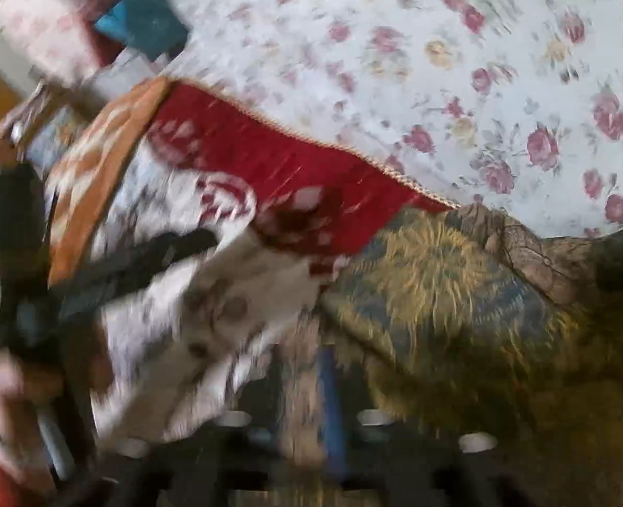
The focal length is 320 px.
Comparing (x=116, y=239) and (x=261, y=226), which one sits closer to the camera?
(x=261, y=226)

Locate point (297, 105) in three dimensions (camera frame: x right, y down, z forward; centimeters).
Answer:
(-1.5, -18.3, 37.0)

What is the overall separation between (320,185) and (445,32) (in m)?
0.199

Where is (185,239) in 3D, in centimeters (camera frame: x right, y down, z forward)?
(-7.8, -0.9, 19.1)

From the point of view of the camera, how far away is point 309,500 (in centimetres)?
14.1

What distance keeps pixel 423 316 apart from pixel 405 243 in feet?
0.175

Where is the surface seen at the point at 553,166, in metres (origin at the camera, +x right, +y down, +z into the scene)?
(0.168, -0.063, 0.173)

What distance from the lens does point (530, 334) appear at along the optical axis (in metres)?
0.167

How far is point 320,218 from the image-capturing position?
12.41 inches

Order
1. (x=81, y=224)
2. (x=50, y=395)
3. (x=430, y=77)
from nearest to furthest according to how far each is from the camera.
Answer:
(x=50, y=395), (x=430, y=77), (x=81, y=224)

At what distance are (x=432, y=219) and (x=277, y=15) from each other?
0.326 metres

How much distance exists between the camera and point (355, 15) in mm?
255

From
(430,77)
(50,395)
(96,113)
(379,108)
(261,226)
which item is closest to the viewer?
(50,395)

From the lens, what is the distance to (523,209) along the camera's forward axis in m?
0.208

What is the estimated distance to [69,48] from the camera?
34.92 inches

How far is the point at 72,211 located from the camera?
0.398m

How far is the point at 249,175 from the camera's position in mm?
412

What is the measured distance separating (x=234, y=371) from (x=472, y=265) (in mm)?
191

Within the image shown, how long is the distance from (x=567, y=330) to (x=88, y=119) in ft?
5.402

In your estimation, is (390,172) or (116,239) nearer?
(390,172)

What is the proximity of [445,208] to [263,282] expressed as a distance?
17.7 centimetres

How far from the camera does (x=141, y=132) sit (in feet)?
1.423
